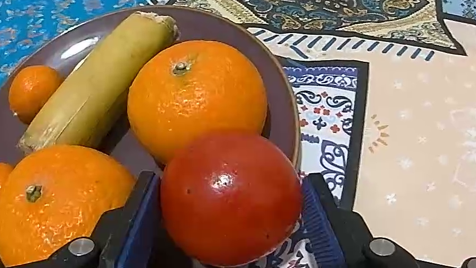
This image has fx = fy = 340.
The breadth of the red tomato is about 5 cm.
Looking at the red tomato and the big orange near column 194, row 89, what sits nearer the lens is the red tomato.
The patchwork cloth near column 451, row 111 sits 17 cm from the camera.
